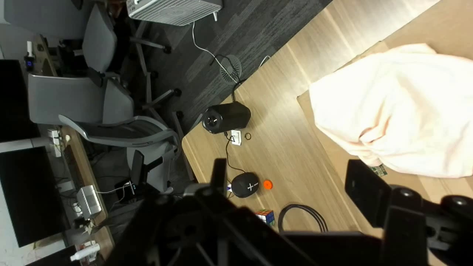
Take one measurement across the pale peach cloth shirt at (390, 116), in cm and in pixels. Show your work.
True size ≈ 22.2 cm
Opposite edges: (390, 49), (390, 168)
Size in pixels = 168 − 49 = 119 px
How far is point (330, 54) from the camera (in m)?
0.857
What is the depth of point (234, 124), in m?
1.071
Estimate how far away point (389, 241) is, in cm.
8.2
